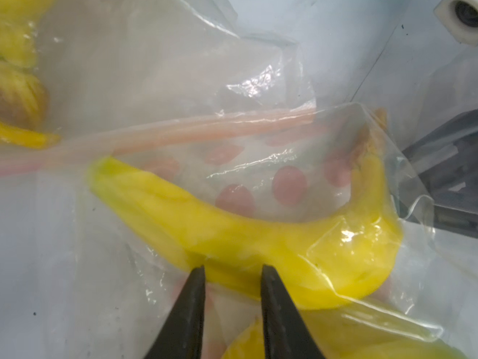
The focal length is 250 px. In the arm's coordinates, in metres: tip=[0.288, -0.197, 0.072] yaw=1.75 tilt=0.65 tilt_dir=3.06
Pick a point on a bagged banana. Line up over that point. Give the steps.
Bagged banana: pixel (11, 24)
Where the gripper would land: (230, 273)
Error right in the image ~ -0.094 m
Error up in the image ~ 0.098 m
Image right, in the arm's axes = (cos(yaw), sin(yaw)) = (cos(1.75), sin(1.75)) = (-0.178, 0.984)
Image up, in the arm's axes = (-sin(yaw), cos(yaw)) = (-0.984, -0.178)
Move = error right * image right + error up * image up = -0.094 * (-0.178, 0.984) + 0.098 * (-0.984, -0.178) = (-0.080, -0.110) m
Goal = tip + move = (0.288, -0.197) + (-0.080, -0.110) = (0.208, -0.307) m
Length of the move = sqrt((-0.080)**2 + (-0.110)**2) = 0.136 m
Lined up to begin with (within 0.02 m)? 0.136 >= 0.02, so no
